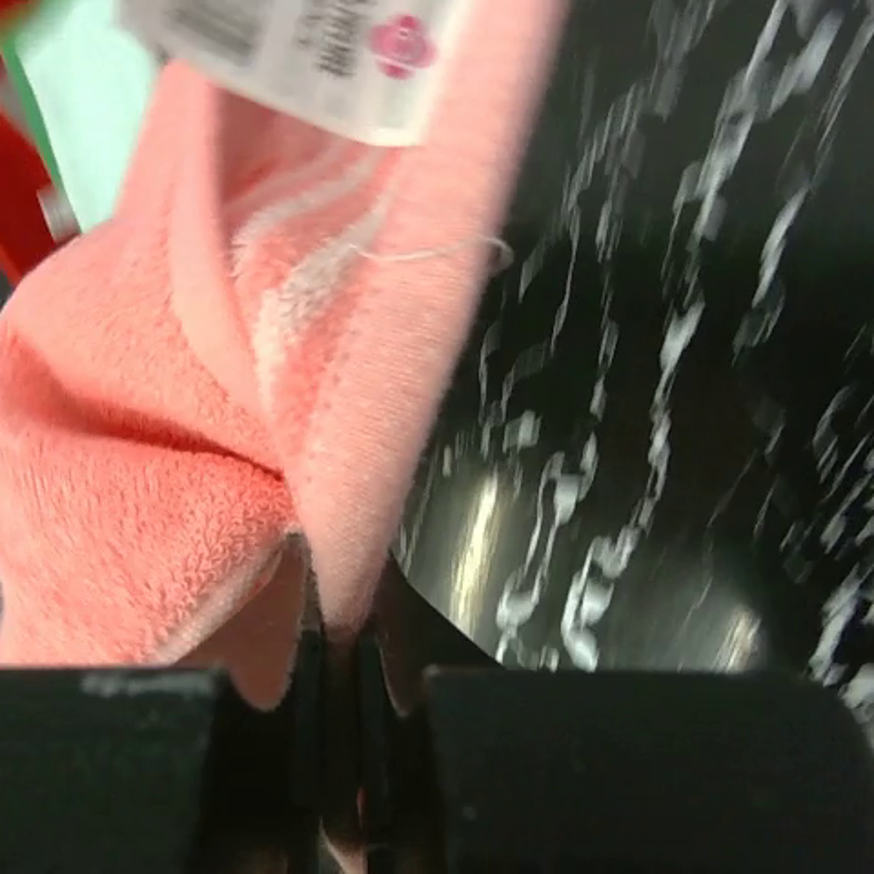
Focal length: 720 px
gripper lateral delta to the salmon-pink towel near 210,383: left by 2.8 cm
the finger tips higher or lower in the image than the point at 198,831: higher
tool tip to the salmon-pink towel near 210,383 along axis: 2.8 cm
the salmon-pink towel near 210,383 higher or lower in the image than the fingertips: higher
